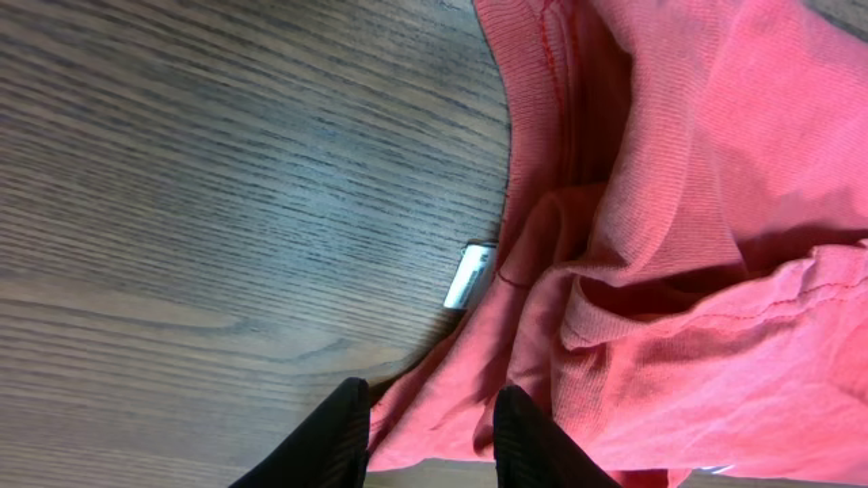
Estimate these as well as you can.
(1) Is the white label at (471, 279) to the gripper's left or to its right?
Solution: Right.
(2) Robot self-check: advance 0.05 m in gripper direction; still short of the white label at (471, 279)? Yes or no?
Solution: Yes.
